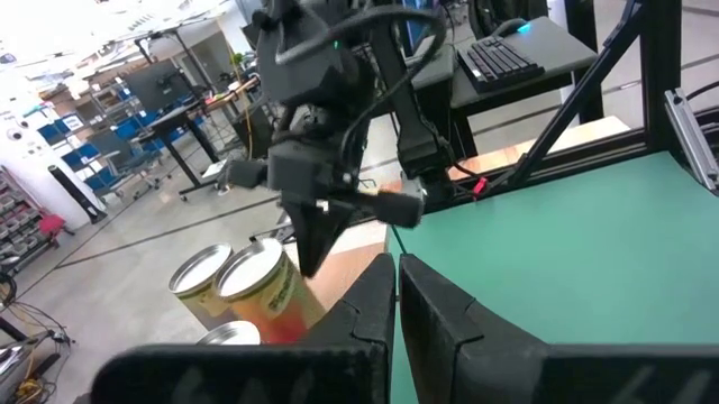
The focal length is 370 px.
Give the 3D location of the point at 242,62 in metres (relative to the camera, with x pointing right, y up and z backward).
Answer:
(-1.628, 1.932, -4.887)

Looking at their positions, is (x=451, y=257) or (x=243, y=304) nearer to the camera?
(x=243, y=304)

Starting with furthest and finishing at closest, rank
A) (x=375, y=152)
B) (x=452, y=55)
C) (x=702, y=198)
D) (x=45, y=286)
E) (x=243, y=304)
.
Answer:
(x=45, y=286), (x=375, y=152), (x=452, y=55), (x=702, y=198), (x=243, y=304)

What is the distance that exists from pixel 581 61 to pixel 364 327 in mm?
1026

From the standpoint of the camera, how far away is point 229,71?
4.93 meters

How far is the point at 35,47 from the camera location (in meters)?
4.48

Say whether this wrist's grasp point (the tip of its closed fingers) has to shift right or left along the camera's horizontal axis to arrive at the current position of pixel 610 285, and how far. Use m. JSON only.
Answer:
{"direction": "right", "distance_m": 0.284}

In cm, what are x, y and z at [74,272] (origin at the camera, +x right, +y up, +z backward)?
(-315.1, -73.1, -393.8)

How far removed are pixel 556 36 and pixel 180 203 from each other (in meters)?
4.43

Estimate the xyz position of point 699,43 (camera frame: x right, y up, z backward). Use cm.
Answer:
(247.9, 119.6, -266.1)

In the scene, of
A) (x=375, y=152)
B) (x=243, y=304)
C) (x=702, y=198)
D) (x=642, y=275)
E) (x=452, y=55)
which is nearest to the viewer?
(x=243, y=304)

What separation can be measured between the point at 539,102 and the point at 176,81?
3.62 meters

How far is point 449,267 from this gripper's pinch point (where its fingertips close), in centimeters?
47.7

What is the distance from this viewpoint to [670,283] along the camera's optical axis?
0.40m

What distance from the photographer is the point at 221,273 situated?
13.13 inches

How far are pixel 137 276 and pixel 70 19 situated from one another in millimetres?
3646

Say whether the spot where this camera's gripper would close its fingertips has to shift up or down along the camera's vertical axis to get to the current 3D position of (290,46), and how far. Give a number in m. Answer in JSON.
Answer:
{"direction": "up", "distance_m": 0.132}

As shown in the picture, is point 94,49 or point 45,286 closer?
point 45,286

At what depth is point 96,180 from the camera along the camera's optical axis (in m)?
5.15

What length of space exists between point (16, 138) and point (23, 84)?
69.4cm

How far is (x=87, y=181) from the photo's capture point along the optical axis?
511.8cm

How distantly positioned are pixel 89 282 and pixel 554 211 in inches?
168.40

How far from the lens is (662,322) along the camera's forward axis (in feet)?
1.22

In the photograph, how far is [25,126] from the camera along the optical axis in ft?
15.29

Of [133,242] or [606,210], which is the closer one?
[606,210]

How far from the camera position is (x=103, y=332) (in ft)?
8.59

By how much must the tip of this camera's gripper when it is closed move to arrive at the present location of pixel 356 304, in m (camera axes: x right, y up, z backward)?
(-0.011, -0.001, 0.038)
